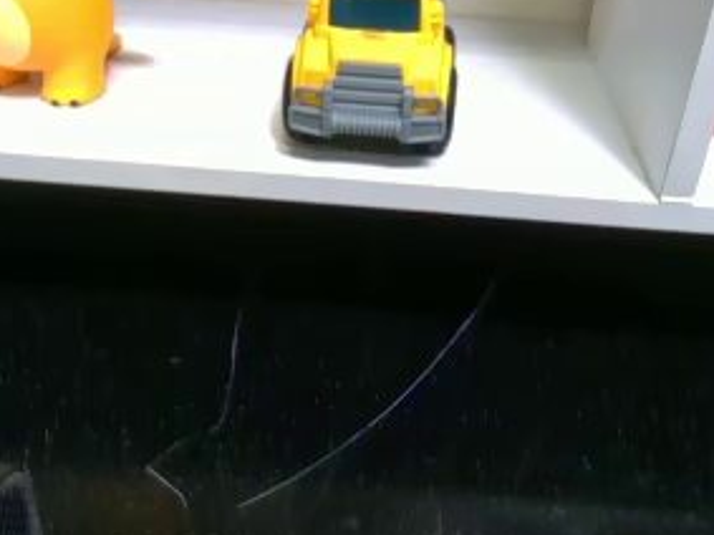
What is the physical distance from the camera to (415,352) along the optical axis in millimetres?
358

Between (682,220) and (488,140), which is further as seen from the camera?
(488,140)

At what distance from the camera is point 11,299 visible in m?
0.38

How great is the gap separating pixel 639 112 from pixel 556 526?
0.16 meters

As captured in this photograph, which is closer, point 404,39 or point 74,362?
point 404,39

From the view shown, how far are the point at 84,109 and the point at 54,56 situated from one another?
2.3 cm

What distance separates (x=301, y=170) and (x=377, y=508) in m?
0.12

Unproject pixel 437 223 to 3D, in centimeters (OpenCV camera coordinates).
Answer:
(4.5, -2.4, 44.5)

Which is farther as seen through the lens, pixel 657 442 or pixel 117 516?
pixel 657 442

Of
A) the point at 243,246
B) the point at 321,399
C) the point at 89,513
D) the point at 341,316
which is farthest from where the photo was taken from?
the point at 243,246

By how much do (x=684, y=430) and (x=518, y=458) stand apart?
7.3 cm

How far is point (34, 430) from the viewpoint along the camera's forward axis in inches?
12.26

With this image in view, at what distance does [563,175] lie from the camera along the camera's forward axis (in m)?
0.30

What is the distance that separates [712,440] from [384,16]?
0.21 meters

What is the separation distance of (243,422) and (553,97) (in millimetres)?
195

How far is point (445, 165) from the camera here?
0.30 metres

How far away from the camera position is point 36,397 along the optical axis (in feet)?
1.07

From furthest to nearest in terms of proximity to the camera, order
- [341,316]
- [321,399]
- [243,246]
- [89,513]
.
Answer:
[243,246] > [341,316] > [321,399] > [89,513]

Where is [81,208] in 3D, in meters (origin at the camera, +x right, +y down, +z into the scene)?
(-0.146, -0.032, 0.440)

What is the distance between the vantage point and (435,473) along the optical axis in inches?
11.85

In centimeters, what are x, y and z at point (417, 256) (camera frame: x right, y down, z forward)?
(3.2, -0.6, 42.0)

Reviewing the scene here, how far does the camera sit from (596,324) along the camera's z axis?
0.38 meters

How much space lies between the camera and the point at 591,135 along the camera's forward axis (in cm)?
33.3
